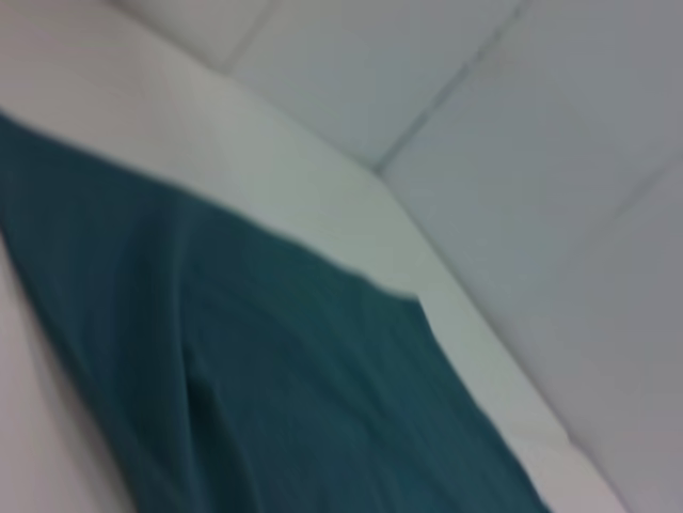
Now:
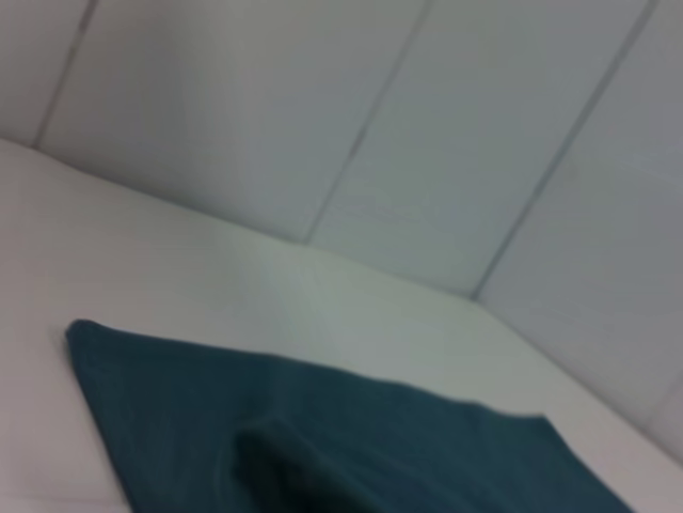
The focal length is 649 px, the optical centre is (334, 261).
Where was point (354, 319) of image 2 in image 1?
[263, 169]
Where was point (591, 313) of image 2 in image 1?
[480, 212]
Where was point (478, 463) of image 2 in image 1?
[353, 328]
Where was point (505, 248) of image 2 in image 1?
[419, 132]
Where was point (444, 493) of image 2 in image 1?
[319, 349]
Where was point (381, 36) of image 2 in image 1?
out of view
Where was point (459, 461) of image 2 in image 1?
[337, 323]
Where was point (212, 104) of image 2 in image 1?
out of view
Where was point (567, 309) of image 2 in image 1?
[459, 203]
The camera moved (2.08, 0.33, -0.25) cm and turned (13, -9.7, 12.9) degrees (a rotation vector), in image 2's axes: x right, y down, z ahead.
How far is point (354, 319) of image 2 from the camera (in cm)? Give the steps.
Match in image 1: (263, 169)
Lens distortion: small
Without the rotation = (263, 169) rotated by (-13, 9.7, -12.9) degrees = (371, 322)
Parallax in x = 371 - 354 = 17 px
Pixels from centre = 371 - 334 = 37 px
Depth = (focal length * move right - pixels from centre * move ahead) / parallax = (649 * 2.08 - 37 * (-0.25)) / 17 = (1349.92 - (-9.25)) / 17 = 1359.17 / 17 = 80.0 cm
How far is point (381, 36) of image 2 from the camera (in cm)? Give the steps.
Match in image 1: out of view, so can't triangulate
Depth ~ 91.7 cm
